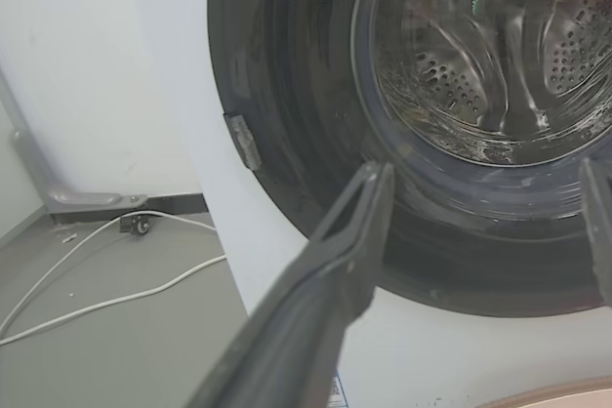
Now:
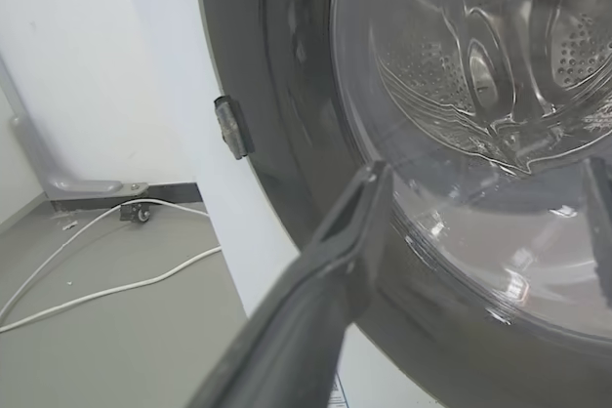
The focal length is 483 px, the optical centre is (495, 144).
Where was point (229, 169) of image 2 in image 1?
[239, 180]
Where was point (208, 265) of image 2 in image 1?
[210, 274]
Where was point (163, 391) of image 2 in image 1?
[165, 400]
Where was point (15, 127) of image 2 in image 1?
[15, 141]
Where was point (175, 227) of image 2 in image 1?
[174, 238]
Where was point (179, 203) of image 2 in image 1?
[178, 214]
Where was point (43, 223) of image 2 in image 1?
[43, 235]
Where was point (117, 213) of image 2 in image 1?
[117, 225]
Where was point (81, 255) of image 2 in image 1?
[81, 267]
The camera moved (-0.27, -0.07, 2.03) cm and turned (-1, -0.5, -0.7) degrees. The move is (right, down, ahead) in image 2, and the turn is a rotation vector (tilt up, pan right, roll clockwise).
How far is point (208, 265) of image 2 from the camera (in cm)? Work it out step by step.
In image 1: (210, 274)
Lens distortion: small
Without the rotation = (210, 274) rotated by (1, 0.5, 0.7) degrees = (215, 261)
Parallax in x = 215 − 208 = 7 px, too small to triangulate
Estimated depth ≈ 91.5 cm
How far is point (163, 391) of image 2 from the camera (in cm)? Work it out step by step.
In image 1: (165, 400)
Lens distortion: too large to triangulate
Estimated depth ≈ 67.8 cm
